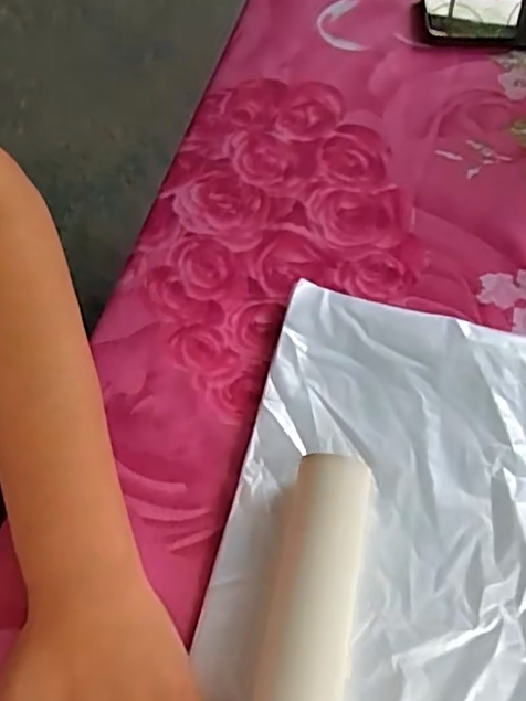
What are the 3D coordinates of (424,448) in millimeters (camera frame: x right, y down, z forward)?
(95, 57, 394)

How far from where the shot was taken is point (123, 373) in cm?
42.9

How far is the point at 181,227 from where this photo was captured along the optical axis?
0.489m

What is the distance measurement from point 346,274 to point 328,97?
18.2cm

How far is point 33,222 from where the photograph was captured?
332 mm

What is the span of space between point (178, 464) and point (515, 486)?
0.638 feet

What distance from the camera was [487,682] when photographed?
33.5 cm

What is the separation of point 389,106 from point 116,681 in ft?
1.463

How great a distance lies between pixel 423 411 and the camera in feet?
1.329

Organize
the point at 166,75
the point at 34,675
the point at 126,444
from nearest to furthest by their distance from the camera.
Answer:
the point at 34,675
the point at 126,444
the point at 166,75

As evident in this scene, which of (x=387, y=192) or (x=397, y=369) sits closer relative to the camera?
(x=397, y=369)

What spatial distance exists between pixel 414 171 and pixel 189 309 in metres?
0.211

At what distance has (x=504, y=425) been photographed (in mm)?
395

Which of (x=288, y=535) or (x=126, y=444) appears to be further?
(x=126, y=444)

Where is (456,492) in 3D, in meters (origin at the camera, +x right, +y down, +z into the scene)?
(0.110, 0.080, 0.380)

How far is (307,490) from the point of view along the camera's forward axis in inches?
14.00

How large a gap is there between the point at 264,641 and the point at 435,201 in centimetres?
32.5

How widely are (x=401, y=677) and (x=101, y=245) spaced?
985 millimetres

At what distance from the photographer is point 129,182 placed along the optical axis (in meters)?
1.279

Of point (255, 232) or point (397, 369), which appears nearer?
point (397, 369)

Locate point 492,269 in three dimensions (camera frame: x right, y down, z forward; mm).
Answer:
(162, -57, 463)

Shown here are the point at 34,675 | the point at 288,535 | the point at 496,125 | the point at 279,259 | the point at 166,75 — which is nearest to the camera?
the point at 34,675

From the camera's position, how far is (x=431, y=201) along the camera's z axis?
49.1 centimetres
